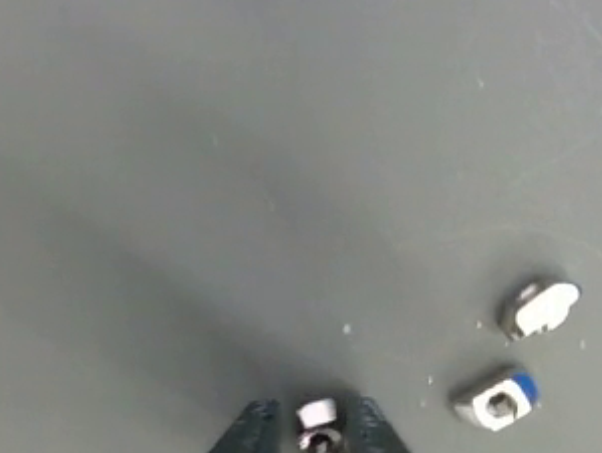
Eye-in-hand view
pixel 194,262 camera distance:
14.3 cm
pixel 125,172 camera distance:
14.0 cm
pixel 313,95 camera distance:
13.7 cm
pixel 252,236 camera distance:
14.2 cm
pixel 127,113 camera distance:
13.8 cm
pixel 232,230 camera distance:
14.2 cm
